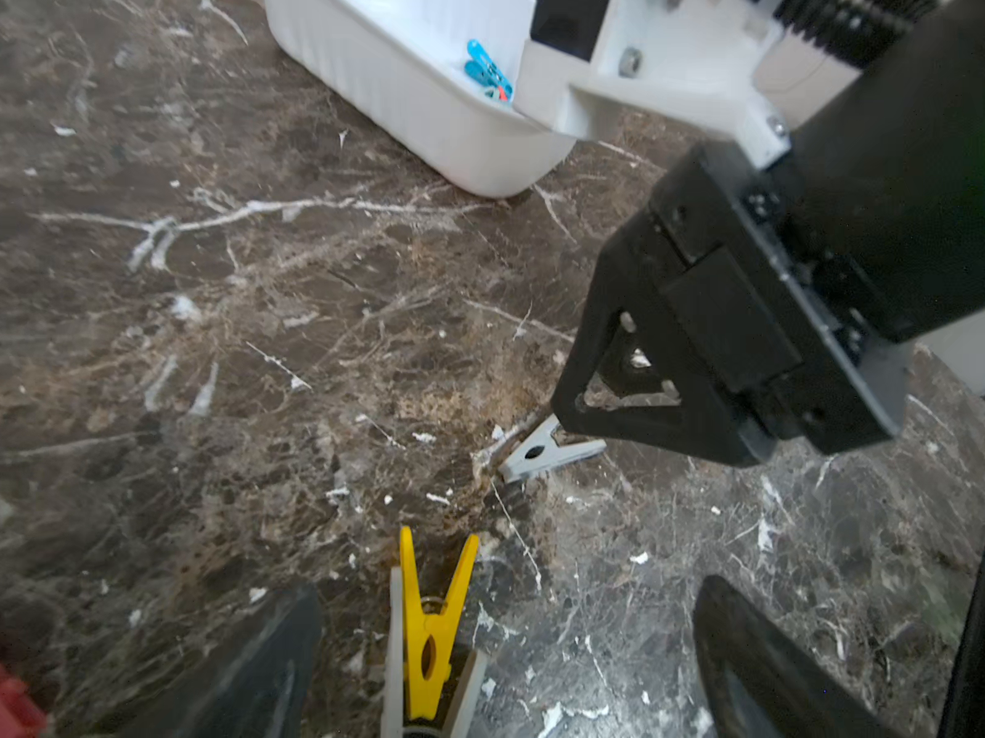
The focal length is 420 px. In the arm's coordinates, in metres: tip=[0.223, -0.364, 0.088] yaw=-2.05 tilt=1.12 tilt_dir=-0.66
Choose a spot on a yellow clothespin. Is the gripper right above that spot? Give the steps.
Yellow clothespin: at (429, 628)
Where the gripper would land: (442, 628)
Offset right in the image ≈ -0.004 m
Offset up in the image ≈ 0.000 m
Image right, in the arm's axes = (cos(yaw), sin(yaw)) = (cos(-2.05), sin(-2.05)) = (-0.461, -0.887)
Image up, in the arm's axes = (-sin(yaw), cos(yaw)) = (0.887, -0.461)
Move = offset right × image right + offset up × image up = -0.004 × (-0.461, -0.887) + 0.000 × (0.887, -0.461) = (0.002, 0.004) m
Target = tip + move = (0.223, -0.364) + (0.002, 0.004) = (0.225, -0.360) m
Length of the move = √(0.002² + 0.004²) = 0.004 m
Lined up (within 0.02 m)? 0.004 < 0.02, so yes
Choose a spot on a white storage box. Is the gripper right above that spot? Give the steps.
White storage box: at (383, 48)
Where the gripper would land: (442, 628)
Offset right in the image ≈ -0.068 m
Offset up in the image ≈ 0.265 m
Image right, in the arm's axes = (cos(yaw), sin(yaw)) = (cos(-2.05), sin(-2.05)) = (-0.461, -0.887)
Image up, in the arm's axes = (-sin(yaw), cos(yaw)) = (0.887, -0.461)
Move = offset right × image right + offset up × image up = -0.068 × (-0.461, -0.887) + 0.265 × (0.887, -0.461) = (0.266, -0.062) m
Target = tip + move = (0.223, -0.364) + (0.266, -0.062) = (0.489, -0.426) m
Length of the move = √(0.266² + (-0.062)²) = 0.273 m
Lined up (within 0.02 m)? 0.273 ≥ 0.02, so no
